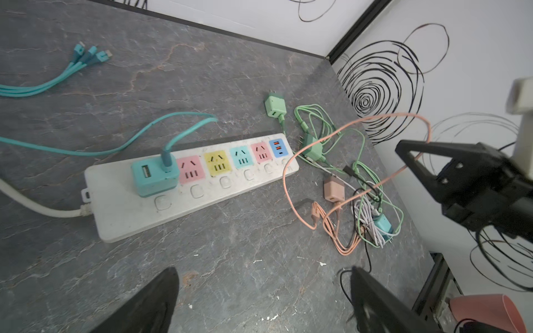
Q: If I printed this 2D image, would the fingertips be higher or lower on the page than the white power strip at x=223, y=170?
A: In the 2D image, the fingertips appear lower than the white power strip at x=223, y=170.
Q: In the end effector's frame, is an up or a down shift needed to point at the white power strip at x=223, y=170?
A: Go down.
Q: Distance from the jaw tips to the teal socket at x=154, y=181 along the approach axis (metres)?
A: Approximately 0.097 metres.
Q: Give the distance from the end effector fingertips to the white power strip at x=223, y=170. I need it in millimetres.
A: Close to 198 millimetres.
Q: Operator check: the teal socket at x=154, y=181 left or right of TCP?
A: Left!
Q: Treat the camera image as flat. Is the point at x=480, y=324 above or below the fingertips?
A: In the camera image, the point at x=480, y=324 is below the fingertips.
